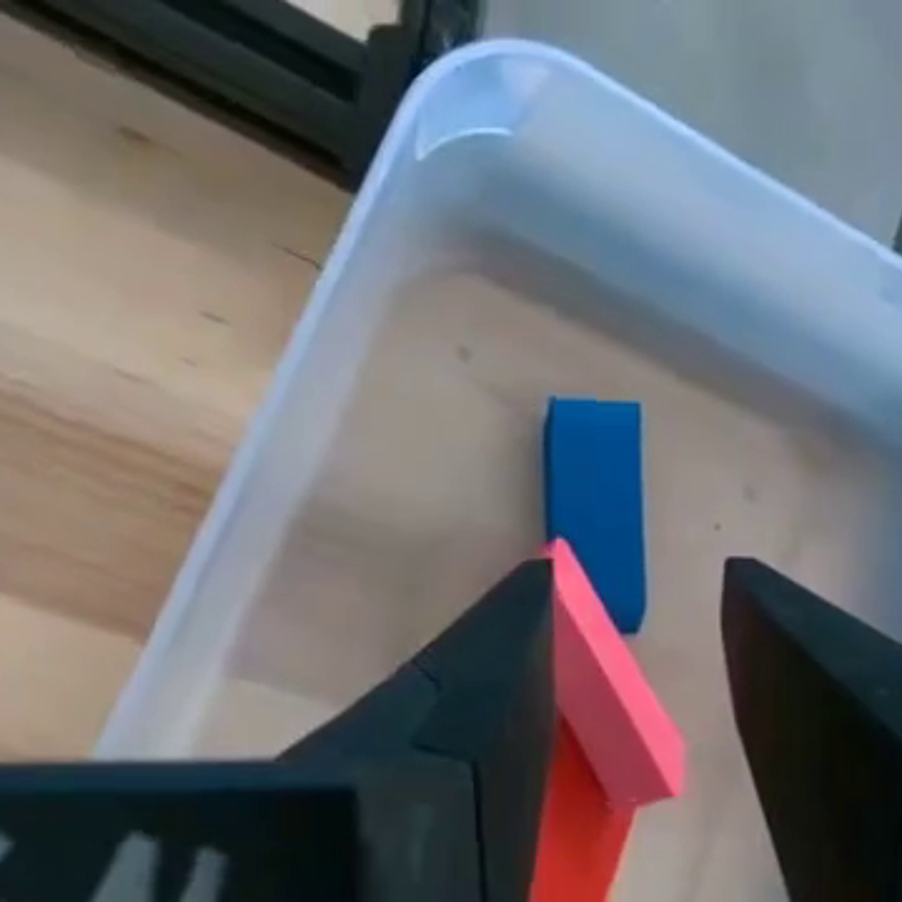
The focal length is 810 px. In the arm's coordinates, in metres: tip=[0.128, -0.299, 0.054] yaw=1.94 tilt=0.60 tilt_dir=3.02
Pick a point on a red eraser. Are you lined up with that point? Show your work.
Red eraser: at (595, 715)
Spot straight below the gripper: (528, 588)
Offset right in the image: about -0.006 m (as if seen from straight overhead; perspective puts the point's pixel right of the landing spot)
Offset up in the image: about -0.017 m
Image right, in the arm's axes = (cos(yaw), sin(yaw)) = (cos(1.94), sin(1.94)) = (-0.361, 0.933)
Image up, in the arm's axes = (-sin(yaw), cos(yaw)) = (-0.933, -0.361)
Move = offset right * image right + offset up * image up = -0.006 * (-0.361, 0.933) + (-0.017) * (-0.933, -0.361) = (0.018, 0.001) m
New position = tip + move = (0.128, -0.299) + (0.018, 0.001) = (0.146, -0.298) m
Length of the move = sqrt(0.018^2 + 0.001^2) = 0.018 m
Lined up (within 0.02 m)? 0.018 < 0.02, so yes
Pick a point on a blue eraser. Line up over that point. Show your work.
Blue eraser: at (595, 502)
Spot straight below the gripper: (528, 588)
Offset right in the image: about 0.011 m
Offset up in the image: about 0.017 m
Image right, in the arm's axes = (cos(yaw), sin(yaw)) = (cos(1.94), sin(1.94)) = (-0.361, 0.933)
Image up, in the arm's axes = (-sin(yaw), cos(yaw)) = (-0.933, -0.361)
Move = offset right * image right + offset up * image up = 0.011 * (-0.361, 0.933) + 0.017 * (-0.933, -0.361) = (-0.020, 0.004) m
New position = tip + move = (0.128, -0.299) + (-0.020, 0.004) = (0.108, -0.295) m
Length of the move = sqrt((-0.020)^2 + 0.004^2) = 0.02040 m
Already lined up (within 0.02 m)? 0.02040 >= 0.02, so no
